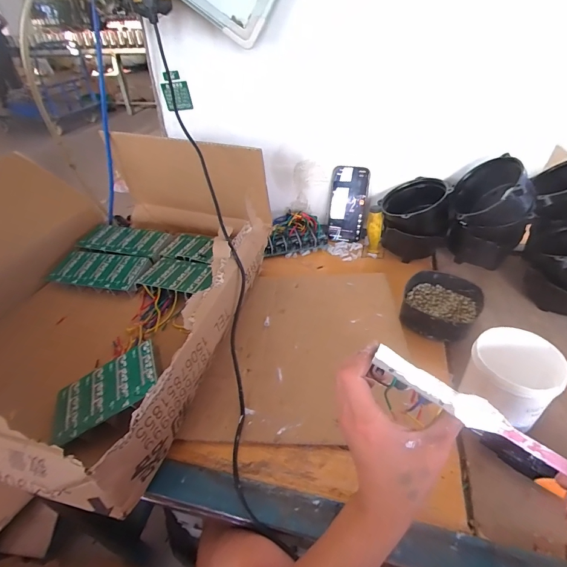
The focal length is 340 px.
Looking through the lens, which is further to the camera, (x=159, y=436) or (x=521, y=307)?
(x=521, y=307)

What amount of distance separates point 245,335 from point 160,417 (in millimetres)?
216

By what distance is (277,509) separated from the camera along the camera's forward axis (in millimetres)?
379

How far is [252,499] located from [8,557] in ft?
3.48

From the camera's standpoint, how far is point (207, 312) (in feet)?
1.48

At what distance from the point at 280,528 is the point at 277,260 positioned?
493 mm

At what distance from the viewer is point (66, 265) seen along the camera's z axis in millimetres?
616

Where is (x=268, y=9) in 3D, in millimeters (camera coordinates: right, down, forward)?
(-25, -465, 581)

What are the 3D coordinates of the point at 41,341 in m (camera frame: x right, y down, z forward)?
(-0.391, 0.093, 0.552)

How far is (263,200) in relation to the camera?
643mm

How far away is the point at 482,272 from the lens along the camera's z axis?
686mm

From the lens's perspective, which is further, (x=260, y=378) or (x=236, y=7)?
(x=236, y=7)

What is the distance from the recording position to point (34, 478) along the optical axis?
1.075 ft

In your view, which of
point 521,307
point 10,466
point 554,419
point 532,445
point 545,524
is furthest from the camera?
point 521,307

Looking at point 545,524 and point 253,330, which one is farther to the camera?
point 253,330

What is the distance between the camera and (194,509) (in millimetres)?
391

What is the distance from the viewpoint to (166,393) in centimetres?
38.0

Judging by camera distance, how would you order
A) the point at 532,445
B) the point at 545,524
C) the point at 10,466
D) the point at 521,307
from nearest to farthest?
the point at 532,445 < the point at 10,466 < the point at 545,524 < the point at 521,307

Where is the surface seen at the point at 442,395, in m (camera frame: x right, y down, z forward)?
(0.132, 0.093, 0.283)

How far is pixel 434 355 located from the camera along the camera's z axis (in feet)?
1.73

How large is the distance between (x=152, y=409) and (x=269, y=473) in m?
0.16

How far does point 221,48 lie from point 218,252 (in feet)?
1.51

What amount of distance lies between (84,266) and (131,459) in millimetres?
395
